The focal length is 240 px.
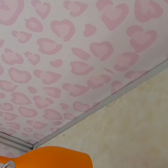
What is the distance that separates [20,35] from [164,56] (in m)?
0.358

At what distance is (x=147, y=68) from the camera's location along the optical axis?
636mm

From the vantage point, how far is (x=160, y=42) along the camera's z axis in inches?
22.16

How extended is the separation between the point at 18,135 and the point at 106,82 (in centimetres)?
51.4

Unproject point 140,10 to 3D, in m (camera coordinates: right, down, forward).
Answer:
(0.116, -0.147, 0.497)

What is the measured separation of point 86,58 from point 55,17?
0.143 meters

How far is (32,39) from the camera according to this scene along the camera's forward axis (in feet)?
1.897

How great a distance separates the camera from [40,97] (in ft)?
2.549

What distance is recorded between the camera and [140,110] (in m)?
0.591

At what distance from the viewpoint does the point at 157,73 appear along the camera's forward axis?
23.87 inches

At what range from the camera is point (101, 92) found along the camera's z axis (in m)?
0.729

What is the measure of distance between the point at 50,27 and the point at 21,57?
141 millimetres

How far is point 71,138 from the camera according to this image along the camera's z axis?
79.5cm

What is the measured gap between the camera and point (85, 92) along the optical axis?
734mm

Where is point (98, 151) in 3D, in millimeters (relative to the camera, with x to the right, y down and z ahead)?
(34, 164, 659)

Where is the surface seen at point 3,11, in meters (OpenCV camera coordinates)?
(-0.189, -0.159, 0.519)
